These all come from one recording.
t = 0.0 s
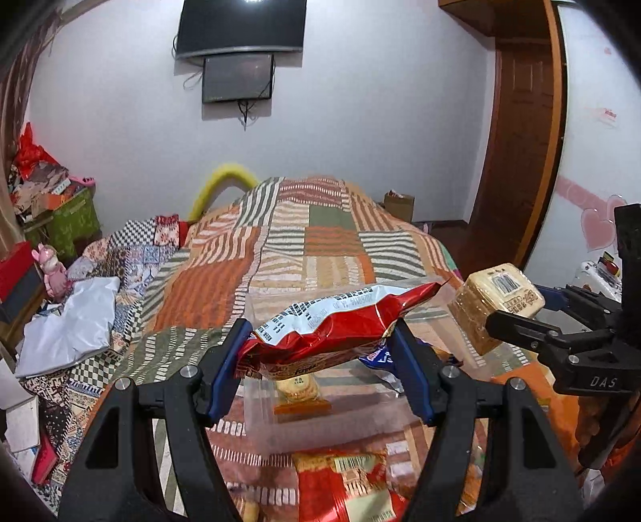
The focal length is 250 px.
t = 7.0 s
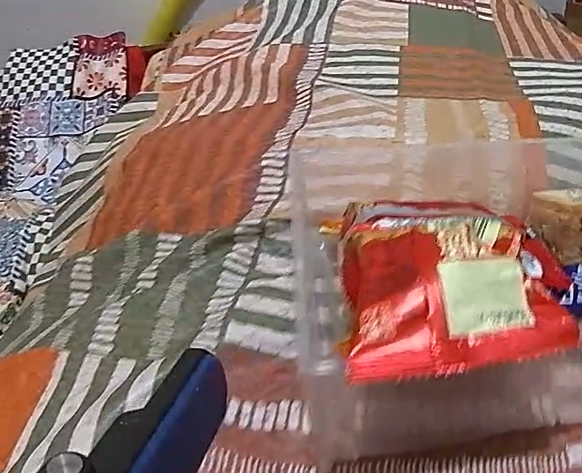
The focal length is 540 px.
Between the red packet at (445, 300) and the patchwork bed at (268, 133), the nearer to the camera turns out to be the red packet.
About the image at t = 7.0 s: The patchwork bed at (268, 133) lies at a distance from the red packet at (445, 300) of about 28cm.
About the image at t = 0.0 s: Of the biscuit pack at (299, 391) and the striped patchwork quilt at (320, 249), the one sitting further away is the striped patchwork quilt.
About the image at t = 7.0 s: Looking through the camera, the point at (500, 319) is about 19cm away.
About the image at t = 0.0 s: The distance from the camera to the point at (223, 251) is 50cm.
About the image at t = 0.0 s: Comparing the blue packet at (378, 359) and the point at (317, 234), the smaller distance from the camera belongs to the blue packet at (378, 359).
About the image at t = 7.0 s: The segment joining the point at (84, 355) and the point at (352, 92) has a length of 30cm.
